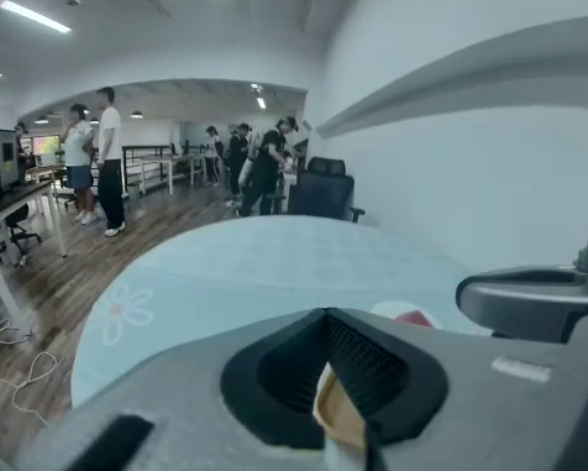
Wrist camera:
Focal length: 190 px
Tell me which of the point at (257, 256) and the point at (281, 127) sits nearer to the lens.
the point at (257, 256)
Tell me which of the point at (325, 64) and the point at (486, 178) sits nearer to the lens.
the point at (486, 178)
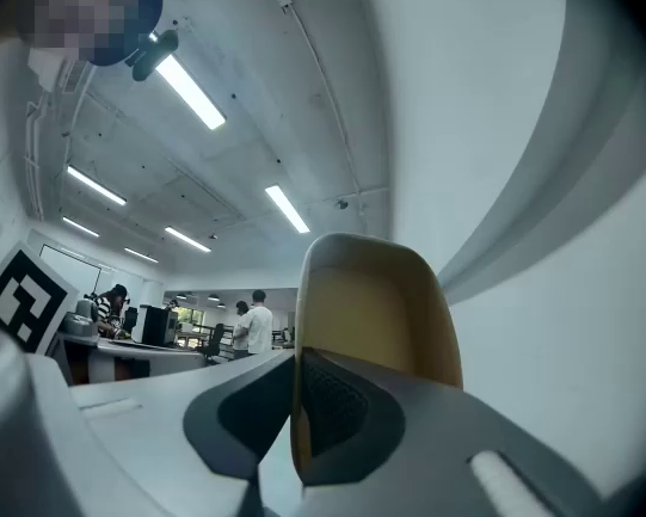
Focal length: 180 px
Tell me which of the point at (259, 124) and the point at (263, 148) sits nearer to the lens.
the point at (259, 124)
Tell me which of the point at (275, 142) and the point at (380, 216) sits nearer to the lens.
the point at (275, 142)
